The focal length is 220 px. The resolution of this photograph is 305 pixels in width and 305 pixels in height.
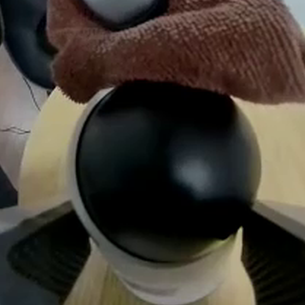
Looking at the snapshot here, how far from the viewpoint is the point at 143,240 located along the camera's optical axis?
88 mm

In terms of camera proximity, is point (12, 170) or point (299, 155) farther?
point (12, 170)

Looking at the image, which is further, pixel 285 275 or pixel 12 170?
pixel 12 170

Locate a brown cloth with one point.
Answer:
[194, 23]

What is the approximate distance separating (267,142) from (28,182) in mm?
197

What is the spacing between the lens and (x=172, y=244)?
0.088 metres

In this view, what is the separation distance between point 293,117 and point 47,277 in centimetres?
21.6

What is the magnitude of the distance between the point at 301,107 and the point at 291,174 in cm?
8.7

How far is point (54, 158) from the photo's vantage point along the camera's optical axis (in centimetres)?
18.6

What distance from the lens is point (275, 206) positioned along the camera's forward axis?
9.6cm

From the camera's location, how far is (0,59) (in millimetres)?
2109

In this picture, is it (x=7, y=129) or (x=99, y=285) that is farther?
(x=7, y=129)

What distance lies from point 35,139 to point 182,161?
177mm

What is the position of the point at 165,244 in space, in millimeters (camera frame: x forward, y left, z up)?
(88, -5, -36)

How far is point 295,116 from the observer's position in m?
0.185

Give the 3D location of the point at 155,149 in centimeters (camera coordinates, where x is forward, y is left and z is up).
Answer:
(7.7, -0.1, 0.1)

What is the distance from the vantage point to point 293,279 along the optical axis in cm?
7.6

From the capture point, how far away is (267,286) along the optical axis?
0.312 ft
